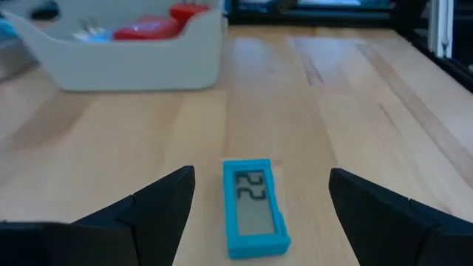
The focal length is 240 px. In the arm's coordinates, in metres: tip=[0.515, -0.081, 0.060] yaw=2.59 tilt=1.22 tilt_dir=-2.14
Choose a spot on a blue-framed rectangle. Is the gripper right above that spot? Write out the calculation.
Blue-framed rectangle: pixel (248, 246)
Where the gripper would land: (253, 229)
Offset right in the picture ≈ -0.003 m
Offset up in the picture ≈ -0.012 m
Picture right, in the arm's axes = (cos(yaw), sin(yaw)) = (cos(2.59), sin(2.59)) = (-0.852, 0.524)
Picture up, in the arm's axes = (-sin(yaw), cos(yaw)) = (-0.524, -0.852)
Move = offset right * picture right + offset up * picture up = -0.003 * (-0.852, 0.524) + (-0.012) * (-0.524, -0.852) = (0.009, 0.009) m
Target = tip + move = (0.515, -0.081) + (0.009, 0.009) = (0.524, -0.072) m
Length of the move = sqrt(0.009^2 + 0.009^2) = 0.013 m
Lined up (within 0.02 m)? 0.013 < 0.02, so yes
